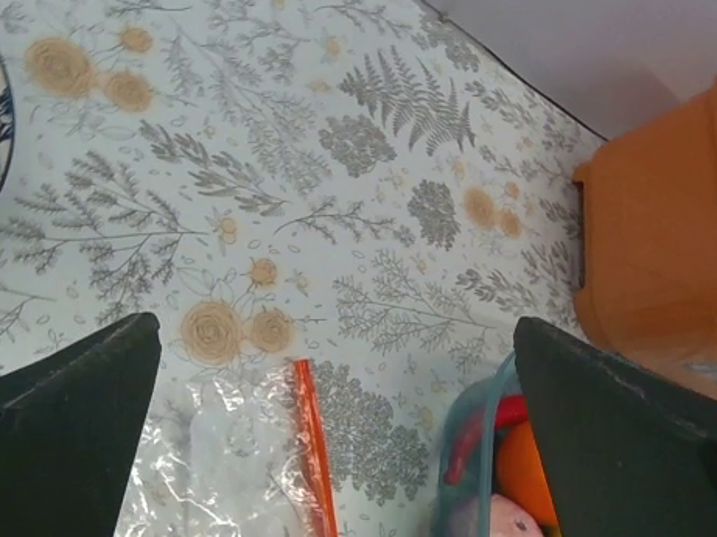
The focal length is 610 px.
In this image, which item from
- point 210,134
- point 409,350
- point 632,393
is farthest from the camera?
point 409,350

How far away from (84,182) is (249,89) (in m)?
0.143

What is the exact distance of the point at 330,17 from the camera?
50.3 centimetres

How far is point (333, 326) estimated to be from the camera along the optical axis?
1.406 feet

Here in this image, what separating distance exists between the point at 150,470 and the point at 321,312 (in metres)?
0.152

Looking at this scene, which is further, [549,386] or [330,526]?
[330,526]

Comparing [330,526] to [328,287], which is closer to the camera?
[330,526]

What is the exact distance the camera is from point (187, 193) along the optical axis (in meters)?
0.384

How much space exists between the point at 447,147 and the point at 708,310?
254mm

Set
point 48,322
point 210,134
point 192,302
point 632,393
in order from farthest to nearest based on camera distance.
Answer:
1. point 210,134
2. point 192,302
3. point 48,322
4. point 632,393

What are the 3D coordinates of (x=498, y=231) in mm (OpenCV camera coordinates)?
(129, -35, 565)

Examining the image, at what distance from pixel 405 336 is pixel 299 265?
4.03 inches

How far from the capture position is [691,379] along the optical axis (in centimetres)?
62.2

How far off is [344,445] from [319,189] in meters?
0.183

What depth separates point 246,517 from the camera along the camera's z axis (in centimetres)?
35.7

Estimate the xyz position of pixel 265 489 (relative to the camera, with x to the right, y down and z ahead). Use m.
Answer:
(-0.056, 0.133, 0.368)

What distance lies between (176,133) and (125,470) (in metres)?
0.300

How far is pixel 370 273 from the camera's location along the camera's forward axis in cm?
46.1

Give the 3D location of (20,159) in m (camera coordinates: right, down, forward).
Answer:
(-0.187, -0.060, 0.329)

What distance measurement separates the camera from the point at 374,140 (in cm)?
49.7

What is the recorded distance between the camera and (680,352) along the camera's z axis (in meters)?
0.553

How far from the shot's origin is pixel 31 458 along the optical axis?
89 mm

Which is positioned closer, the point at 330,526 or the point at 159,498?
the point at 159,498
